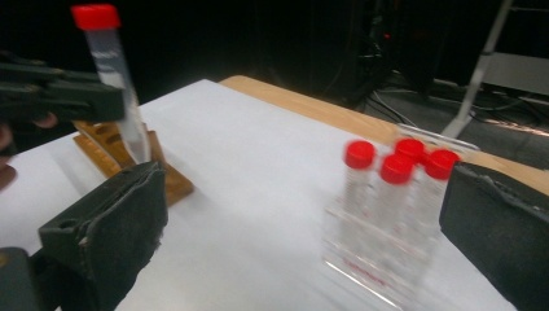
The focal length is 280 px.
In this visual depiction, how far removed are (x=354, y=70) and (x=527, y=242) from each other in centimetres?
159.9

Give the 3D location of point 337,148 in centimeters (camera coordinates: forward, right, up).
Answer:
(40.3, 9.0, 0.9)

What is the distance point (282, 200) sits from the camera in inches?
13.01

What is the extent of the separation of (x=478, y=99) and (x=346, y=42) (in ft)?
3.194

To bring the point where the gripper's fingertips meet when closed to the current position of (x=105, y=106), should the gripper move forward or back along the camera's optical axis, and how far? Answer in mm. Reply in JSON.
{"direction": "forward", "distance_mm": 67}

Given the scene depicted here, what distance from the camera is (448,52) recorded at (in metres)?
1.841

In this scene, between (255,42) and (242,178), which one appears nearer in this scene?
(242,178)

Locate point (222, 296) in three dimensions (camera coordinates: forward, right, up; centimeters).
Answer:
(24.4, -4.5, -12.3)

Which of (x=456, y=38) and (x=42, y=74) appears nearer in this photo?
(x=42, y=74)

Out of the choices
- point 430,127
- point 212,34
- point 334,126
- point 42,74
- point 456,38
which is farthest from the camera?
point 456,38

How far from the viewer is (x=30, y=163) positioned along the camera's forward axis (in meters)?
0.416

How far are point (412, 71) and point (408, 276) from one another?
1.745 m

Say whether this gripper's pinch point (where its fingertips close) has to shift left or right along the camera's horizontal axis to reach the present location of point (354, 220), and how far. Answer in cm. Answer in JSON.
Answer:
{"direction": "right", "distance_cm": 5.1}

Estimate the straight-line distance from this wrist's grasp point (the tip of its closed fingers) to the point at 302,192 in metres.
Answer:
0.231

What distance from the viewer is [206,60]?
1.394 m

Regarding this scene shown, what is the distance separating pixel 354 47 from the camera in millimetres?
1462

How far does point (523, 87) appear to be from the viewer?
4.248 ft

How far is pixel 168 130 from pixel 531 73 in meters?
1.573

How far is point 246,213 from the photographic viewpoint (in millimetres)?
318

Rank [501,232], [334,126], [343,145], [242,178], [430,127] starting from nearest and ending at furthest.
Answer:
[501,232] → [242,178] → [343,145] → [334,126] → [430,127]

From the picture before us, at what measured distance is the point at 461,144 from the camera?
275mm

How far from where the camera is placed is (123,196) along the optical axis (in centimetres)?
6.8

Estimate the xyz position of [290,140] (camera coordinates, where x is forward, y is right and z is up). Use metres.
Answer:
(0.426, 0.025, 0.022)

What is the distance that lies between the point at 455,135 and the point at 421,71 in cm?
40.5

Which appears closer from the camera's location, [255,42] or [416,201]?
[416,201]

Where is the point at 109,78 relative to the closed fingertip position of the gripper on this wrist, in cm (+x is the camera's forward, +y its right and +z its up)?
(7.2, -11.7, 5.7)

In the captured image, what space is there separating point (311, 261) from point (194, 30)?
1279mm
